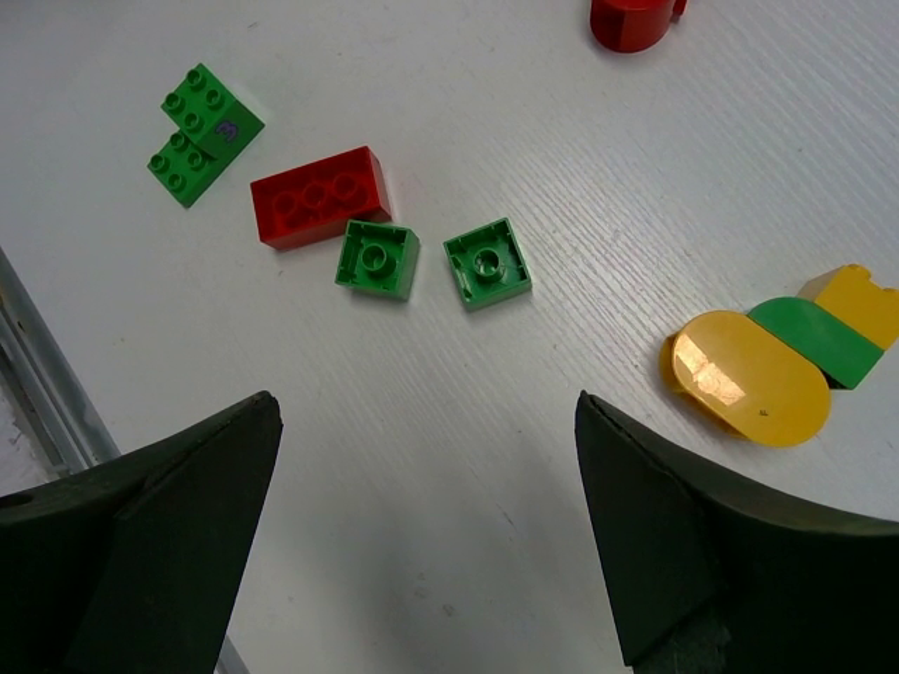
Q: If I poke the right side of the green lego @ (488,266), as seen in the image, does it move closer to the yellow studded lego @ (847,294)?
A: No.
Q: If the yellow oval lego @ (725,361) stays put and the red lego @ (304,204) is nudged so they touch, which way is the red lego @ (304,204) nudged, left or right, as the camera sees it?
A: Right.
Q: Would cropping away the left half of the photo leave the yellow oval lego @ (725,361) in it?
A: Yes.
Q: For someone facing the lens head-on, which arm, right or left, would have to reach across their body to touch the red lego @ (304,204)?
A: Left.
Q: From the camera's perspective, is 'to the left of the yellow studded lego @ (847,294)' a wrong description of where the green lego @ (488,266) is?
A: No.
